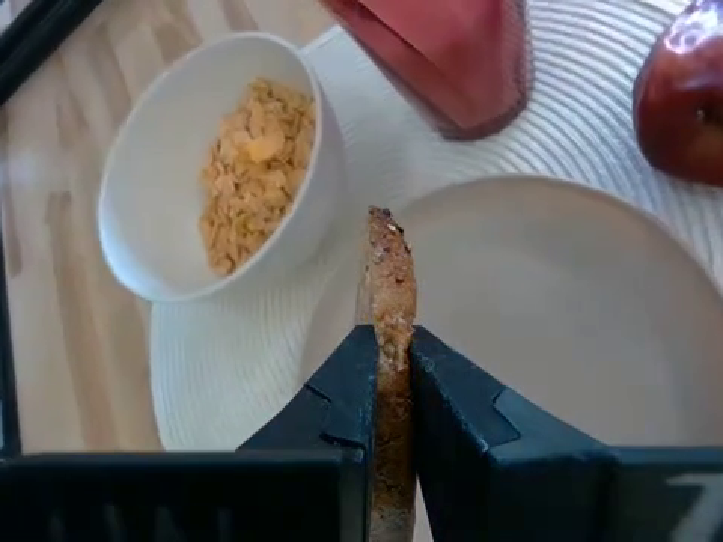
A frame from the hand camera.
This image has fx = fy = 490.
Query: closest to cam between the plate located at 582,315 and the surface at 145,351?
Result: Comparing the plate located at 582,315 and the surface at 145,351, the smaller distance from the camera belongs to the plate located at 582,315.
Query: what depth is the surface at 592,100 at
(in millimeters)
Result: The distance between the lens and the surface at 592,100 is 240 mm.
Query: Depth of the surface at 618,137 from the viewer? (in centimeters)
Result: The range from the camera to the surface at 618,137 is 22.9 cm.
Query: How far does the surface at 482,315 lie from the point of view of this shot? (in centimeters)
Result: The estimated depth of the surface at 482,315 from the camera is 23.2 cm.
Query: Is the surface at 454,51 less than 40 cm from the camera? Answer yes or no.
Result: Yes.
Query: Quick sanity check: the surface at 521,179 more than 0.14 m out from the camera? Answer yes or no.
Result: Yes.
